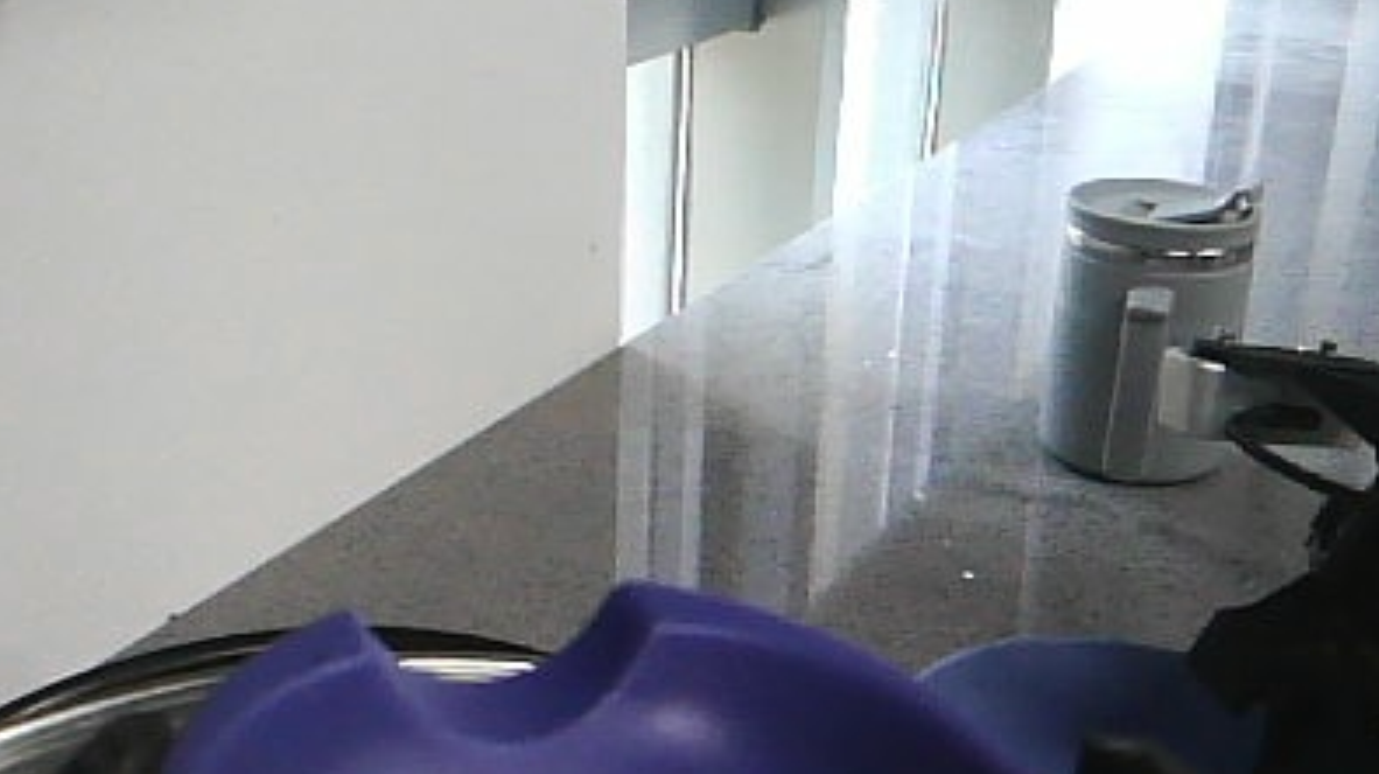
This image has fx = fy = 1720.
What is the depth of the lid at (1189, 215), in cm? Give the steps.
Physical size ≈ 8.1 cm
Edge pixels: (1069, 215), (1258, 215)
Size in the image = 1258 - 1069 = 189 px
Depth = focal length · physical size / size in the image = 1720 · 8.1 / 189 = 73.7 cm
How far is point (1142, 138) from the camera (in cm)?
141.7
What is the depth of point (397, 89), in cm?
71.0
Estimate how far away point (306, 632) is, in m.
0.112
